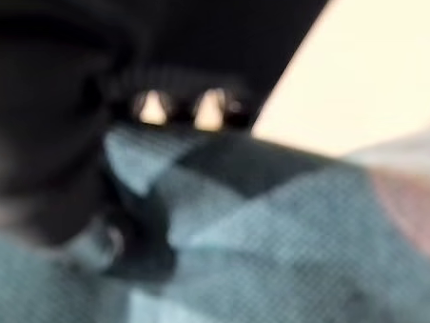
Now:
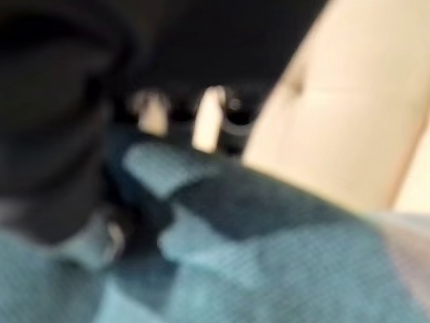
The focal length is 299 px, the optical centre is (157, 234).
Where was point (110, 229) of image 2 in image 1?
on the gripper
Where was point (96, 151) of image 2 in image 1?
on the gripper
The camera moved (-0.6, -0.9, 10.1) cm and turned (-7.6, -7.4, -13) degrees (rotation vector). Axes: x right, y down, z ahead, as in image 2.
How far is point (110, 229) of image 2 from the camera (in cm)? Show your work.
Match in image 1: it moves with the camera, so can't triangulate
Depth by eye ≈ 8.2 cm
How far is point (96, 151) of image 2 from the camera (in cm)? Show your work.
Match in image 1: it moves with the camera, so can't triangulate
Depth by eye ≈ 6.3 cm
